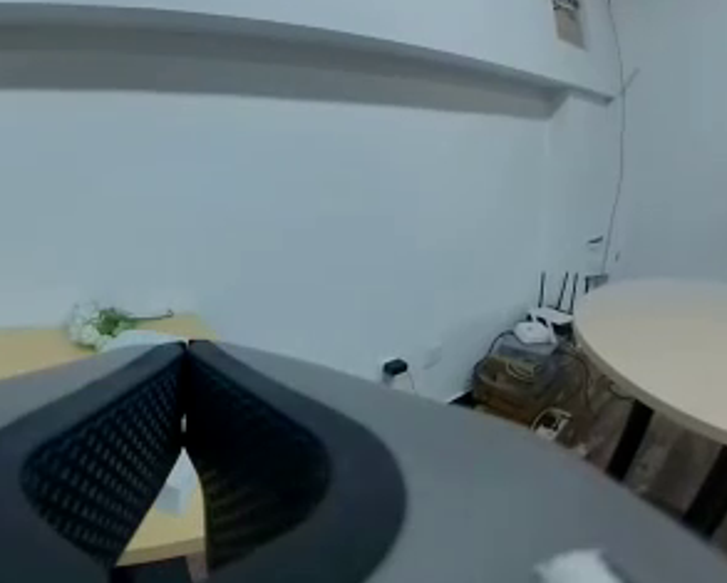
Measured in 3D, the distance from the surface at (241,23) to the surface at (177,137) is 32.6 cm.
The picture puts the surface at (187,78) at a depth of 74.3 cm.
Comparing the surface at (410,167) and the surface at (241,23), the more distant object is the surface at (410,167).
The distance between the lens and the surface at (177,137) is 77.6 cm.
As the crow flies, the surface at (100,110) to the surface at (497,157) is 155.2 cm.
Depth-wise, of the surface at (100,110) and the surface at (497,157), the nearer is the surface at (100,110).
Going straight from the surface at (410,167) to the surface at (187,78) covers 81.5 cm.
